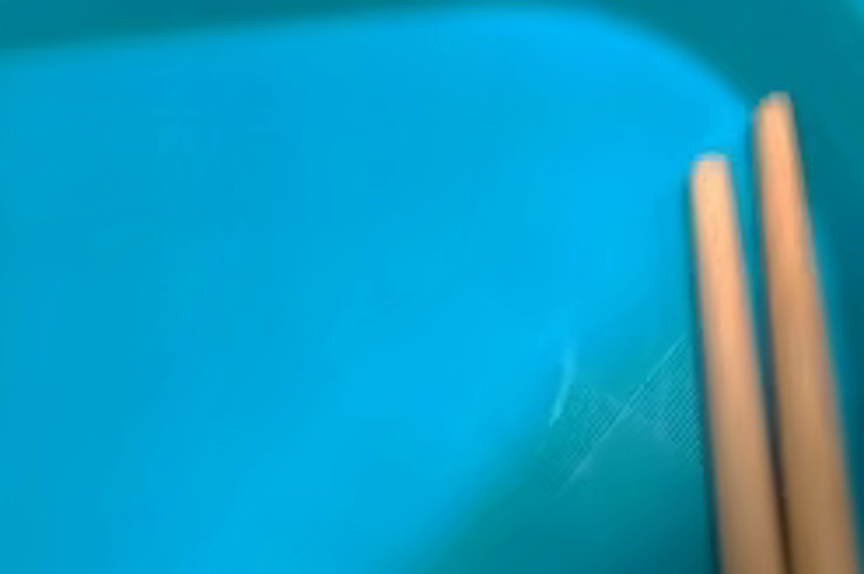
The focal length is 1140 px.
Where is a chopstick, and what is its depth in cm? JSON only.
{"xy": [795, 544], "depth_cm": 11.6}
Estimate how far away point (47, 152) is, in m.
0.126
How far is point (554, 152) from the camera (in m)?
0.124
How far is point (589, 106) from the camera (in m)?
0.125
